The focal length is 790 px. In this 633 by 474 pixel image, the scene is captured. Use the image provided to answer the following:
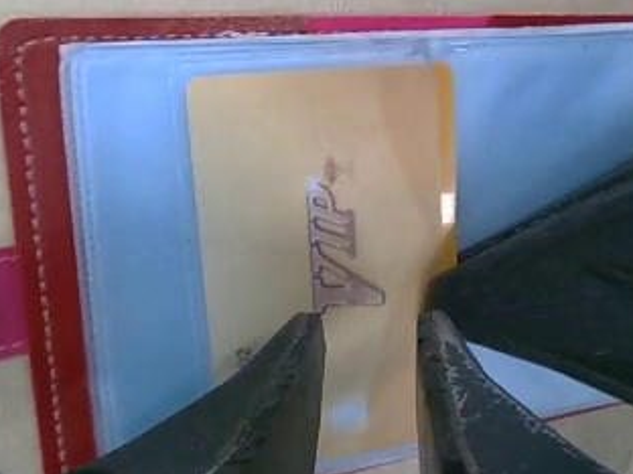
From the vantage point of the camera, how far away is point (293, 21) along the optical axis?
16.4 cm

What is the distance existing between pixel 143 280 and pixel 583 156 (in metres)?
0.105

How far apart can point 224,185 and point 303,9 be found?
0.040 metres

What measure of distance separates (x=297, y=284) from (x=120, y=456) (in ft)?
0.279

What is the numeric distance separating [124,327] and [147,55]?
0.053 meters

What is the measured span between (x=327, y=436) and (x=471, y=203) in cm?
6.2

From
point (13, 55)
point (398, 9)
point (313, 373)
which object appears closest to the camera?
point (313, 373)

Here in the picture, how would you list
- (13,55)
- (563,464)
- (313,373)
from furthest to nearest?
1. (13,55)
2. (313,373)
3. (563,464)

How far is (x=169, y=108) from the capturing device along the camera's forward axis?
15.5 centimetres

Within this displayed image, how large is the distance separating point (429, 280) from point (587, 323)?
3.6cm

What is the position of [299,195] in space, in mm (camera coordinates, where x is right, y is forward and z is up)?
(-3, 164, 9)

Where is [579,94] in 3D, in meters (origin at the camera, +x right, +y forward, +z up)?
(0.063, 0.183, 0.034)

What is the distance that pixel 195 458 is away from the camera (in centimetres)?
8.3

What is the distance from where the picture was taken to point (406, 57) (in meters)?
0.167

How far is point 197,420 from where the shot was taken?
0.311 feet

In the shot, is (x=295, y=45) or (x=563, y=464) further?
(x=295, y=45)

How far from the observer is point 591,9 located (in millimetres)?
187

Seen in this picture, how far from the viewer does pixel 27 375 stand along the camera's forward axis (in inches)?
6.36

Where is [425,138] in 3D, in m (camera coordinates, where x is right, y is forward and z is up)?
(0.024, 0.168, 0.021)

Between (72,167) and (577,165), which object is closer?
(72,167)

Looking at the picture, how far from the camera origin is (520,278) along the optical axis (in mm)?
158

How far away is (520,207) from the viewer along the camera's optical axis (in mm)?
183

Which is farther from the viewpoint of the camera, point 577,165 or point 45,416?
point 577,165
